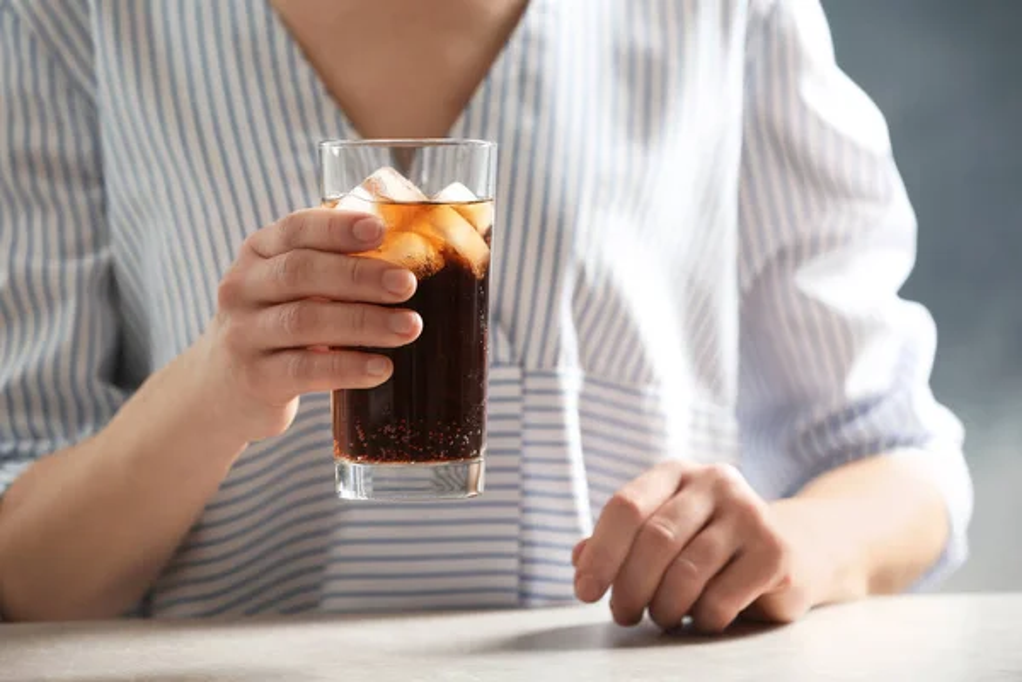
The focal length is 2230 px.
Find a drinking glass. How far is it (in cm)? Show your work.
Position in the image: (447, 300)
Endpoints: (416, 498), (423, 140)
Apparent span = √((423 - 416)² + (498 - 140)²) = 358 px
Actual span ≈ 14.3 cm
Distance = focal length · actual span / apparent span = 2230 · 14.3 / 358 = 89.1 cm
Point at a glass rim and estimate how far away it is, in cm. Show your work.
Position in the image: (406, 144)
Endpoints: (319, 144), (496, 144)
Apparent span = 496 - 319 = 177 px
Actual span ≈ 7.1 cm
Distance = focal length · actual span / apparent span = 2230 · 7.1 / 177 = 89.5 cm
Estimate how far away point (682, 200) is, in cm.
117.9
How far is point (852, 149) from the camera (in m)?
1.205
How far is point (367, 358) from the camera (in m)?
0.875
